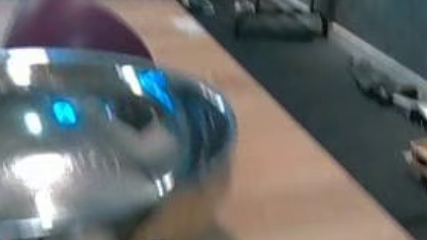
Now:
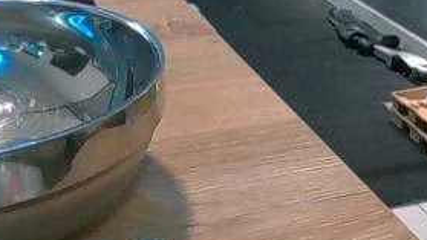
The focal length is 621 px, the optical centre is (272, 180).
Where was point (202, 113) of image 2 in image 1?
[254, 170]
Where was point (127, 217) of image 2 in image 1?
out of view
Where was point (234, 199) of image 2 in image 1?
out of view
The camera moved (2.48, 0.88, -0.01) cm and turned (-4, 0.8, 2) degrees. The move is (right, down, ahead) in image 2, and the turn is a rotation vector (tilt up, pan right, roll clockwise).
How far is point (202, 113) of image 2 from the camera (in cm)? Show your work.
In image 1: (254, 170)
Lens distortion: small
Without the rotation = (254, 170) rotated by (4, -0.8, -2) degrees = (244, 127)
Parallax in x = 244 − 202 = 42 px
Pixels from centre = 244 − 272 = -28 px
Depth = (focal length × move right − pixels from centre × move ahead) ÷ parallax = (621 × 2.48 − (-28) × (-0.01)) ÷ 42 = (1540.08 − 0.28) ÷ 42 = 1539.8 ÷ 42 = 36.7 cm
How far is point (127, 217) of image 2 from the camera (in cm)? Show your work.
In image 1: out of view, so can't triangulate
Estimated depth ≈ 27.6 cm
